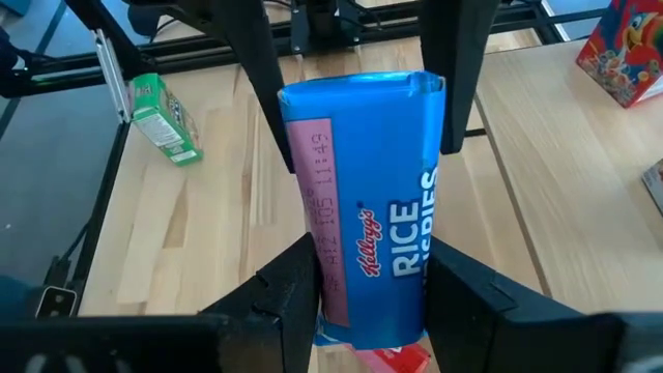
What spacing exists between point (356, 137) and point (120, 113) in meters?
0.66

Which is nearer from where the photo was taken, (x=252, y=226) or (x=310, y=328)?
(x=310, y=328)

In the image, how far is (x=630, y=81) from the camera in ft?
0.98

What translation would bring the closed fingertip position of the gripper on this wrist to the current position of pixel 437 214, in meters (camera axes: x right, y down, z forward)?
(0.120, 0.019, 0.335)

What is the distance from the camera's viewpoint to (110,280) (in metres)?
0.45

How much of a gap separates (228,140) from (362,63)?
0.875 feet

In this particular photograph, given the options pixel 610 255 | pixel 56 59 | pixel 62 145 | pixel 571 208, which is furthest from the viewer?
pixel 56 59

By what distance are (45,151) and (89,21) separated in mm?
257

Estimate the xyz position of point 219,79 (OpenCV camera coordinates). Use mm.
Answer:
(-220, -199, 617)

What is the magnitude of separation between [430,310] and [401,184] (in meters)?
0.03

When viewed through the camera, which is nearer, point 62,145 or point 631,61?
point 631,61

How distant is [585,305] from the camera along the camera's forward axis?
243 mm

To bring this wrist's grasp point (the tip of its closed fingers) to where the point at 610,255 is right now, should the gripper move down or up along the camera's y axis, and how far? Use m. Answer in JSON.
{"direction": "down", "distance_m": 0.034}

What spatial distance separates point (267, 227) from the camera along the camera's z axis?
465mm

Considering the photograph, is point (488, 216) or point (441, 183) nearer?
point (488, 216)

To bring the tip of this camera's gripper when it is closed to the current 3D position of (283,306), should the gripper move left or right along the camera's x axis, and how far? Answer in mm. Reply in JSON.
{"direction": "left", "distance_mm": 21}

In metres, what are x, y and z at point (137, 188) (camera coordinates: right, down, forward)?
(-0.315, 0.002, 0.522)

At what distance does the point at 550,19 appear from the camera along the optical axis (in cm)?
56.6

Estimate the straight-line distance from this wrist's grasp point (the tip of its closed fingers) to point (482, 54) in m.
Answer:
0.08

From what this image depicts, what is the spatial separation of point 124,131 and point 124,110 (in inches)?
1.57

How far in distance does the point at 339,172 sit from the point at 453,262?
1.37 inches

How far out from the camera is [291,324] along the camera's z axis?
68mm

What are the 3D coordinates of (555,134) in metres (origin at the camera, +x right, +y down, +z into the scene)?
(0.203, -0.049, 0.312)

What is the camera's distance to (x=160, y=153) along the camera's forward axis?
54.9 centimetres

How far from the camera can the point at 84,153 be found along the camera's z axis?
57.5 cm

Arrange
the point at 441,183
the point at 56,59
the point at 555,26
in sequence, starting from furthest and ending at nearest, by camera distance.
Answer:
the point at 56,59, the point at 555,26, the point at 441,183

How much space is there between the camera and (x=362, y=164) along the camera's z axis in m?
0.08
